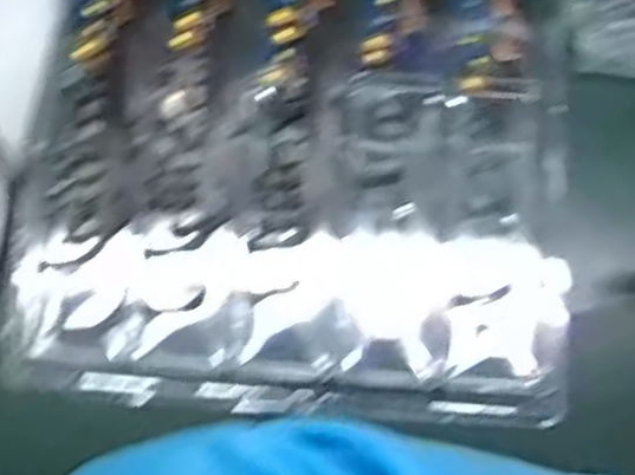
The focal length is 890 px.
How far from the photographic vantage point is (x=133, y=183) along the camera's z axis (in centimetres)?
37.0

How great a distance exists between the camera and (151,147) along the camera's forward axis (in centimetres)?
37.2

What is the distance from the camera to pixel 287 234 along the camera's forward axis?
0.377 metres

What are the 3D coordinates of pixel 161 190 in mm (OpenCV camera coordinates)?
(-66, -20, 370)

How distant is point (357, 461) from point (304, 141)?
131mm

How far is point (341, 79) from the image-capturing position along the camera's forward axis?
0.379 metres

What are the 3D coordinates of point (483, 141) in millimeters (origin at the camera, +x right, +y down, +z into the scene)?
(71, -42, 387)

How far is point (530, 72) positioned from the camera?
0.379m

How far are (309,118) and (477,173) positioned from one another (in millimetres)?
76

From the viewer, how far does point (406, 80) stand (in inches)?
14.97

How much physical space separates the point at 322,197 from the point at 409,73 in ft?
0.216

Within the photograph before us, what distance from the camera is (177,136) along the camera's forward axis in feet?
1.221

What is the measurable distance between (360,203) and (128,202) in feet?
0.321

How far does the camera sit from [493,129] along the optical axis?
1.261 feet

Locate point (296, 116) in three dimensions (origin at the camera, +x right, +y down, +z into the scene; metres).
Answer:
(-0.009, -0.052, 0.376)

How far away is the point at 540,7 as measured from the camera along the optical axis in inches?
15.18

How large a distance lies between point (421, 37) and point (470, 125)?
4.4 centimetres

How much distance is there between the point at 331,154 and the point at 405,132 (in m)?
0.033
